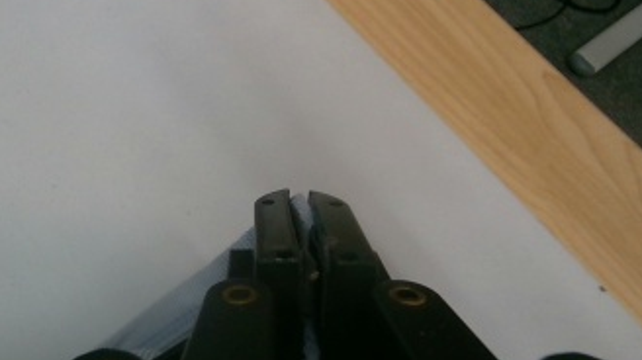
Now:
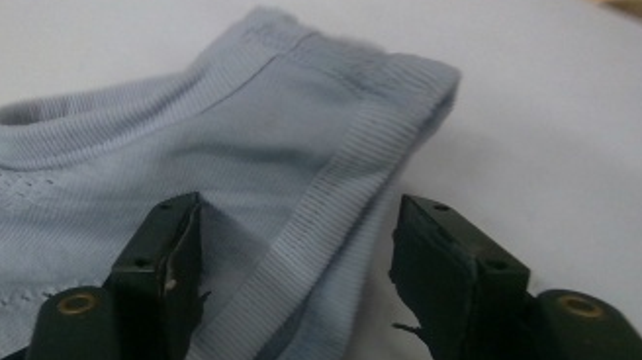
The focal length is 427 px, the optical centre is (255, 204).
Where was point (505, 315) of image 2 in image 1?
on the gripper
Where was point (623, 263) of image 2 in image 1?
out of view
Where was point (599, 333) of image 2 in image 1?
on the gripper
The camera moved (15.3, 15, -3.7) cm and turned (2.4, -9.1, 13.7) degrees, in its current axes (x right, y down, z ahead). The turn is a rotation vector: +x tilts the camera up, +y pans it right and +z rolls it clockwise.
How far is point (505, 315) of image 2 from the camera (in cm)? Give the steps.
In image 1: it moves with the camera, so can't triangulate
Estimated depth: about 7.0 cm
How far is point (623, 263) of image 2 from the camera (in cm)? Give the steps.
In image 1: out of view, so can't triangulate
Estimated depth: about 11.7 cm
